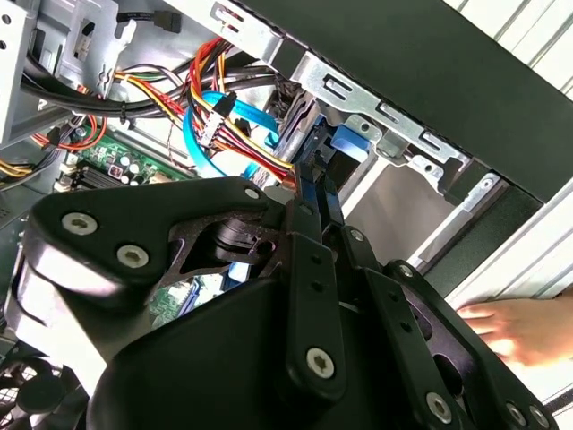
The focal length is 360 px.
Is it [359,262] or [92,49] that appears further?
[92,49]

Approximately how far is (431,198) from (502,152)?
6.4 centimetres

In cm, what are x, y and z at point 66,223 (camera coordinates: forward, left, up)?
(7.0, 4.3, -0.2)

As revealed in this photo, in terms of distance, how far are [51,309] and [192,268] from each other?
0.137 ft

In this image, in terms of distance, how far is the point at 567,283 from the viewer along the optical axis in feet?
1.284

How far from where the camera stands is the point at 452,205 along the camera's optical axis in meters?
0.165

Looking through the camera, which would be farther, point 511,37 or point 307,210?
point 511,37

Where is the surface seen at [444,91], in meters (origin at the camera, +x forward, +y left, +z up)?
(0.131, -0.059, 0.045)

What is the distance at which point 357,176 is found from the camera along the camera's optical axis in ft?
0.556

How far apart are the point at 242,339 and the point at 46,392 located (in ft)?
1.145

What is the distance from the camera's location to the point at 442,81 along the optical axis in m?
0.129

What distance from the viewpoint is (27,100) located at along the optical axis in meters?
0.219

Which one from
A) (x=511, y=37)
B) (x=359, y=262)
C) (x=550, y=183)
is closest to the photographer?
(x=359, y=262)

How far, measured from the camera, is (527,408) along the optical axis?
0.270 ft

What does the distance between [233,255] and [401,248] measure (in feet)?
0.432

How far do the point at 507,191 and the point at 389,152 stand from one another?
5.2 centimetres

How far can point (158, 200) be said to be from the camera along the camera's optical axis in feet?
0.290

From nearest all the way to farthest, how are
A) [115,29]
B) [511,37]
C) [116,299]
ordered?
[116,299], [115,29], [511,37]

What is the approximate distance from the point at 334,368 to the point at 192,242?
0.052 m

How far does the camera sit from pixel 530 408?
82mm

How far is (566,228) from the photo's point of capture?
0.356m

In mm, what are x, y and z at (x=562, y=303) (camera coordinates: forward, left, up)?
(393, -312, -101)

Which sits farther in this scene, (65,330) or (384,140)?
(384,140)
